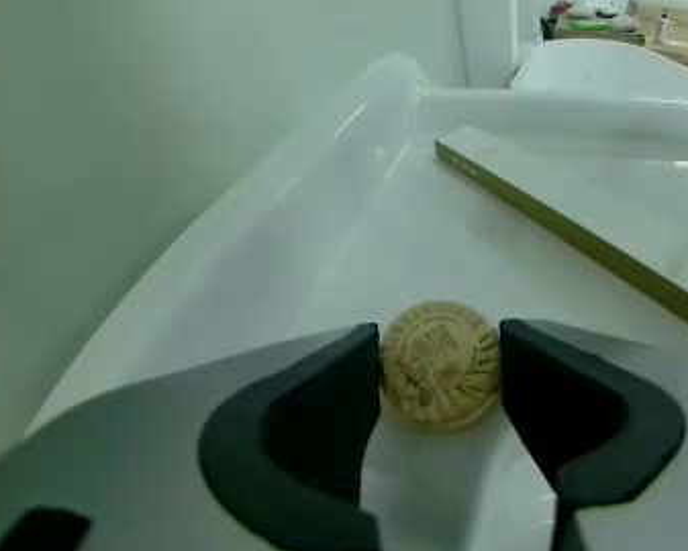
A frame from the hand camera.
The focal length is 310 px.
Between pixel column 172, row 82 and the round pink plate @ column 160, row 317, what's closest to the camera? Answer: not in view
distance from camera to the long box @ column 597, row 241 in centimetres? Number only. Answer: 10.6
